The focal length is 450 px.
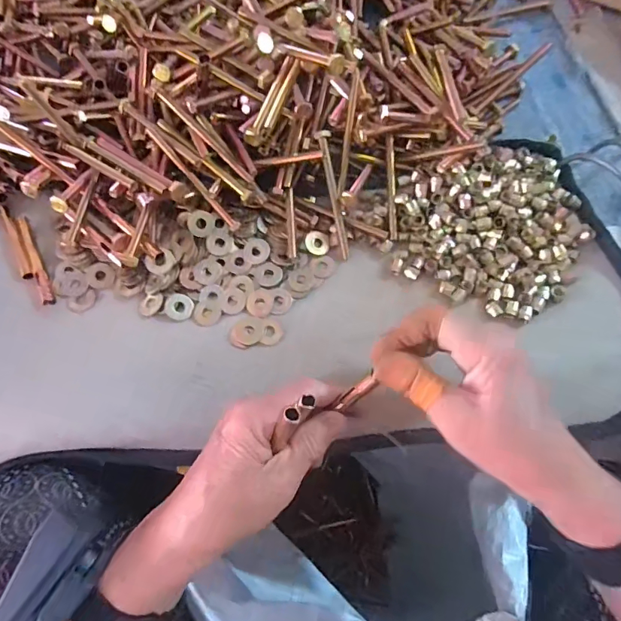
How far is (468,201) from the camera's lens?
35.9 centimetres

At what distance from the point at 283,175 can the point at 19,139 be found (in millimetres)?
219

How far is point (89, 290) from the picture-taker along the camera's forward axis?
36.9cm

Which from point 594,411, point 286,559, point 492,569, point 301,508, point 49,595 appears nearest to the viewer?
point 49,595

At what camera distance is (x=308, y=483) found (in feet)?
2.326

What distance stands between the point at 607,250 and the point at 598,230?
1.9 centimetres

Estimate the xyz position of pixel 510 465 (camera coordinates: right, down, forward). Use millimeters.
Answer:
(102, 79, 228)

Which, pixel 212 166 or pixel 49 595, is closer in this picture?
pixel 49 595

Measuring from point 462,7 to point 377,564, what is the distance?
28.66 inches

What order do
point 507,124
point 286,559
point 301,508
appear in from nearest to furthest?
point 507,124
point 286,559
point 301,508

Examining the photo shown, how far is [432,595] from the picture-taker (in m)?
0.642

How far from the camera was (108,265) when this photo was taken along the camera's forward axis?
0.376m

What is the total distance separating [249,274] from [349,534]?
0.511m

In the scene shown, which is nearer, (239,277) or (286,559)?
(239,277)

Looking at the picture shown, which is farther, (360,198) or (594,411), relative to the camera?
(360,198)

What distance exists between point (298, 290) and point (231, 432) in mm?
137

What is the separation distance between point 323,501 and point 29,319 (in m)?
0.517

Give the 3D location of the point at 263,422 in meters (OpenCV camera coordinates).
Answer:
(-0.027, 0.064, 0.257)

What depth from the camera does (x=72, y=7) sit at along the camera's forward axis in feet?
1.578

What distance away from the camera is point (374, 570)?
2.205 feet

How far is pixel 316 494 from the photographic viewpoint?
705mm

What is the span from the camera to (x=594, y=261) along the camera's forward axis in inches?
13.70

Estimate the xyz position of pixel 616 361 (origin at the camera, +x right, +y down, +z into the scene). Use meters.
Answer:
(0.218, 0.036, 0.319)
